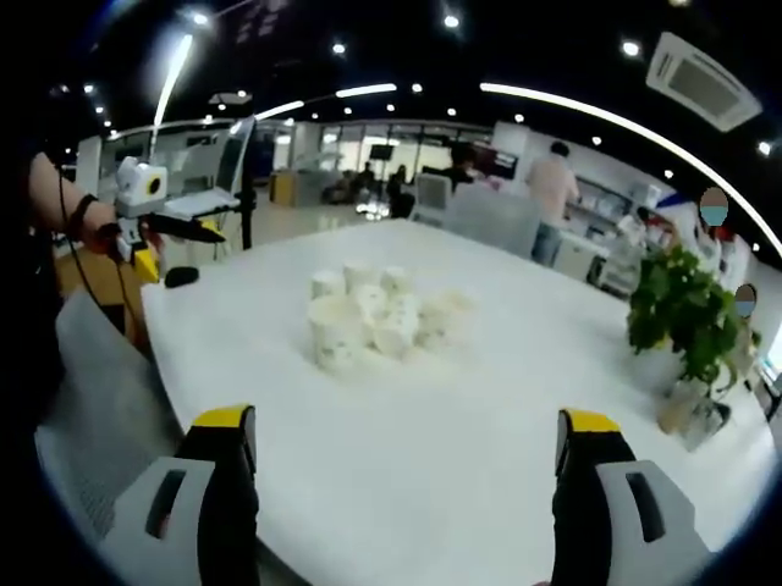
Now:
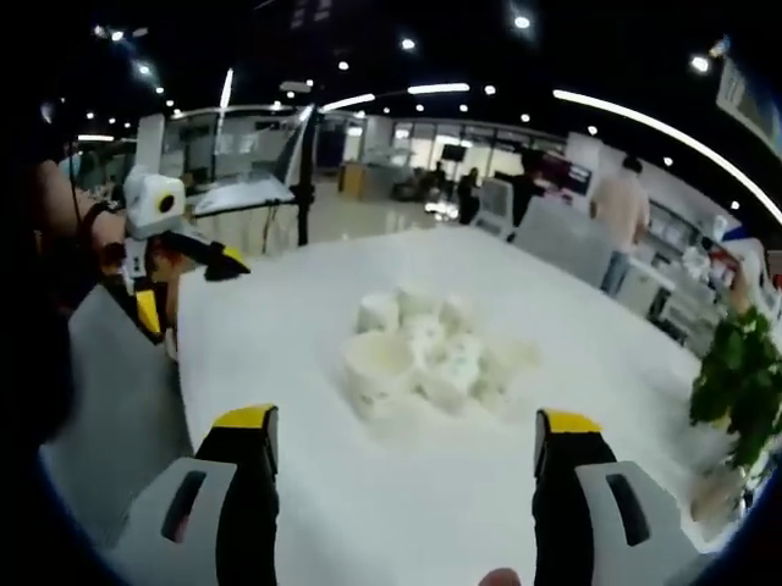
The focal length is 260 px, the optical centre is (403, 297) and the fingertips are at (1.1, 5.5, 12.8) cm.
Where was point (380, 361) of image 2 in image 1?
[336, 313]
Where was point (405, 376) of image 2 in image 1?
[358, 328]
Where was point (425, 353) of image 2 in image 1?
[372, 311]
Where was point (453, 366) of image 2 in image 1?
[397, 317]
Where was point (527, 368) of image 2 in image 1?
[459, 311]
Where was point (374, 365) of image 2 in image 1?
[332, 317]
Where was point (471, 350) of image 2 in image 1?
[410, 305]
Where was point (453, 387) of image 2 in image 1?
[400, 335]
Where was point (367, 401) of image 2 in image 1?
[327, 352]
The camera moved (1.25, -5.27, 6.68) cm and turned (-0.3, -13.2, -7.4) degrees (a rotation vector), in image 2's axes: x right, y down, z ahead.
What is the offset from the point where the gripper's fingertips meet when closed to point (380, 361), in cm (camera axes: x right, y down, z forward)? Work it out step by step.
Match in image 1: (336, 313)
Lens distortion: small
Corrected for the turn = (336, 313) rotated by (0.3, 13.2, 7.4) degrees = (396, 306)
Disparity in y = 306 - 361 = -55 px
Pixels from centre = 306 - 297 = 9 px
Depth = (focal length · move down - pixels from centre · move ahead) / disparity = (260 · (-5.27) - 9 · 6.68) / (-55) = (-1370.2 - 60.12) / (-55) = -1430.32 / (-55) = 26.0 cm
Right of the camera ≈ -2.4 cm
Down from the camera ≈ 6.6 cm
Offset = (right, down, depth) - fingertips = (-2.4, 6.6, 26.0) - (1.1, 5.5, 12.8) = (-3.5, 1.1, 13.2) cm
If I closed now, would that point be between the fingertips? no
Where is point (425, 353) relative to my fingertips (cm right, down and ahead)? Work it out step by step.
Match in image 1: (372, 311)
Lens distortion: small
Corrected for the turn = (372, 311) rotated by (0.3, 13.2, 7.4) degrees = (431, 309)
Disparity in y = 309 - 353 = -44 px
Pixels from centre = 309 - 297 = 12 px
Depth = (focal length · move down - pixels from centre · move ahead) / disparity = (260 · (-5.27) - 12 · 6.68) / (-44) = (-1370.2 - 80.16) / (-44) = -1450.36 / (-44) = 33.0 cm
Right of the camera ≈ 2.9 cm
Down from the camera ≈ 7.3 cm
Offset = (right, down, depth) - fingertips = (2.9, 7.3, 33.0) - (1.1, 5.5, 12.8) = (1.8, 1.8, 20.2) cm
If I closed now, would that point be between the fingertips? no
